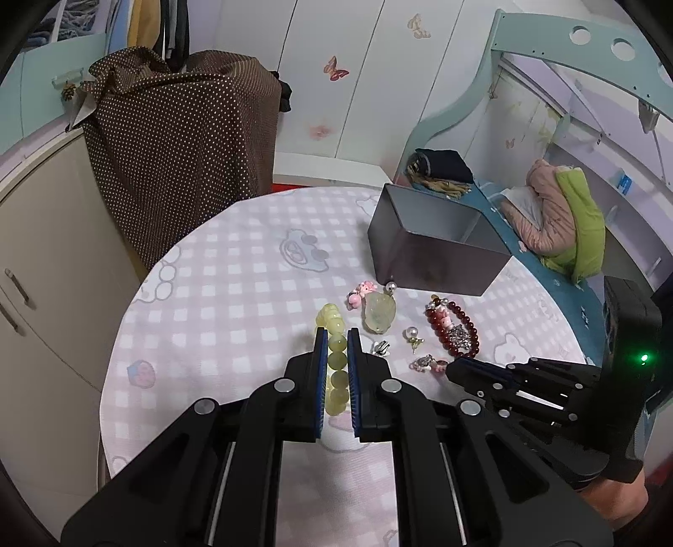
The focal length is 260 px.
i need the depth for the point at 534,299 About 30.6 centimeters from the camera.
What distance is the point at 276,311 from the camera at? Estimated at 20.7 centimeters.
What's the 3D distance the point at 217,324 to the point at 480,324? It comes to 25.9 centimeters.
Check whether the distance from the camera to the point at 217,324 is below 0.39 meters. yes
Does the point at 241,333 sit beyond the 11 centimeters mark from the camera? yes
